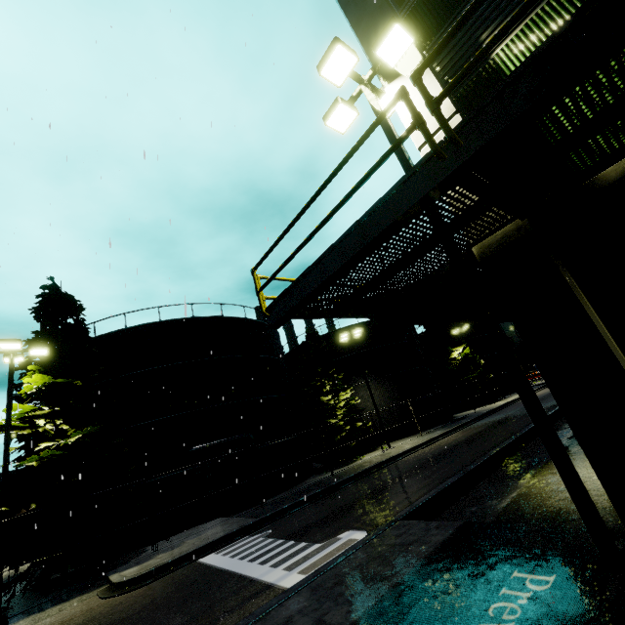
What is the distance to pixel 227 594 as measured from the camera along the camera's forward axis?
7629mm

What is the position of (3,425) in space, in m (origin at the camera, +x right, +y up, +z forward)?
(-13.48, -4.92, 13.63)

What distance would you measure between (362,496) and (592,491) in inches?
327

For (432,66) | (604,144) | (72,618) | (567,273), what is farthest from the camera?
(72,618)

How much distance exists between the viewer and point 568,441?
1161cm

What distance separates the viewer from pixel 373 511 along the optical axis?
10602 mm

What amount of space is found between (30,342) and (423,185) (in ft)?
64.7

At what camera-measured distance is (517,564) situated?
15.7 feet

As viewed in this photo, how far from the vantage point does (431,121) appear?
252 inches

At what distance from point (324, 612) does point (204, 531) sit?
11821 millimetres

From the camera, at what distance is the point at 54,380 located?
48.8ft

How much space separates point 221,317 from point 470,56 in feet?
65.1

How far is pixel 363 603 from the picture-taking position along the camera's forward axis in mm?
5023

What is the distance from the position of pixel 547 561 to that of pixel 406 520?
3.87 m

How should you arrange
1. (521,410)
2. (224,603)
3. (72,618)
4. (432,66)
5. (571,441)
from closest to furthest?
1. (432,66)
2. (224,603)
3. (72,618)
4. (571,441)
5. (521,410)

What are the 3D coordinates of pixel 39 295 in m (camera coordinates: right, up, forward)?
(-14.89, 0.93, 17.05)

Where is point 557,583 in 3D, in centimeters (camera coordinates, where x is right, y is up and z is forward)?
(323, -358, 412)

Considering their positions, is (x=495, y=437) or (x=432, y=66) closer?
(x=432, y=66)

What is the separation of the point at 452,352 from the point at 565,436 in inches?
1281

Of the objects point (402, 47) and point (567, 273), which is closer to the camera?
point (567, 273)

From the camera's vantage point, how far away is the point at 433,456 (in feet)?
55.7

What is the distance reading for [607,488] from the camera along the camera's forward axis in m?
4.32

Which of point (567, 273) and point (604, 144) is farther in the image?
point (567, 273)
